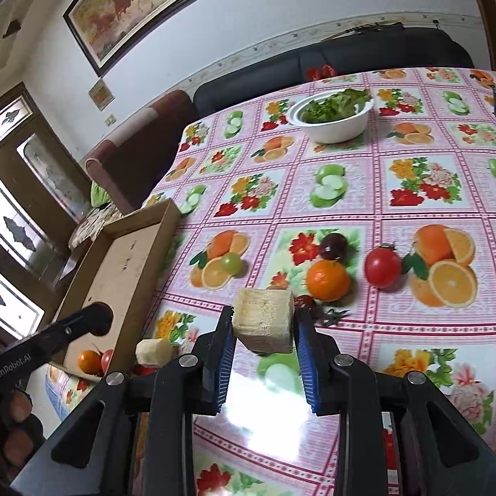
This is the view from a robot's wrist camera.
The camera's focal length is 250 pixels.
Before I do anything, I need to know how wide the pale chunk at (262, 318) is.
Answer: 1.1 inches.
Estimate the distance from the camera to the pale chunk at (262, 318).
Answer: 4.4 inches.
